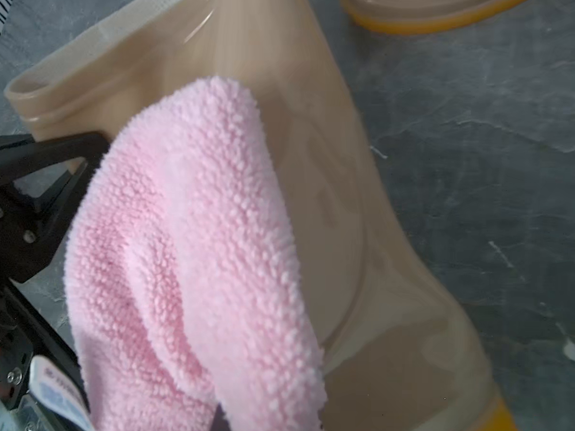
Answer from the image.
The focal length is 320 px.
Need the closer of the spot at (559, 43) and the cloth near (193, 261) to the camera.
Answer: cloth near (193, 261)
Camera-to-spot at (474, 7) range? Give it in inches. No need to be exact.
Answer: 8
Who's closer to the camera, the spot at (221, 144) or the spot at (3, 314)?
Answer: spot at (221, 144)
